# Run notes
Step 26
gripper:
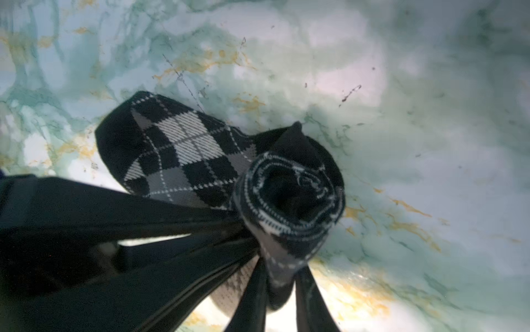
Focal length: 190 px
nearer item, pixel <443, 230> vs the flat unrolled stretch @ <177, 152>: Pixel <443, 230>.
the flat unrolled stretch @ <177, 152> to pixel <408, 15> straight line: 151 millimetres.
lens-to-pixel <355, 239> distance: 108 millimetres.
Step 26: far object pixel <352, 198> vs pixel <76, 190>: Pixel <352, 198>.
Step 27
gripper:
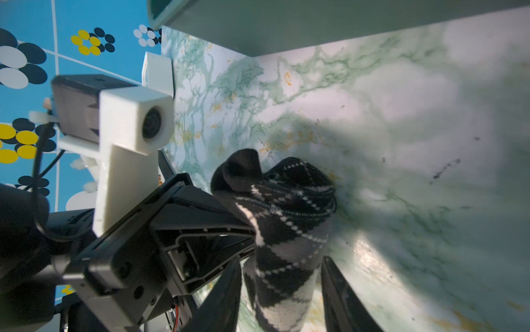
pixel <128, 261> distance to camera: 104 millimetres.
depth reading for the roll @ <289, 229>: 89 millimetres.
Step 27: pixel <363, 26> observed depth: 96 millimetres.
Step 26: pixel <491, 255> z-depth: 90 millimetres.
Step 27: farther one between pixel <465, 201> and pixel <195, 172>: Pixel <195, 172>.
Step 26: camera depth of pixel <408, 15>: 92 millimetres.
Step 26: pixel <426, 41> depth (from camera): 90 millimetres.
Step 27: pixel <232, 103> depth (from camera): 214 millimetres.
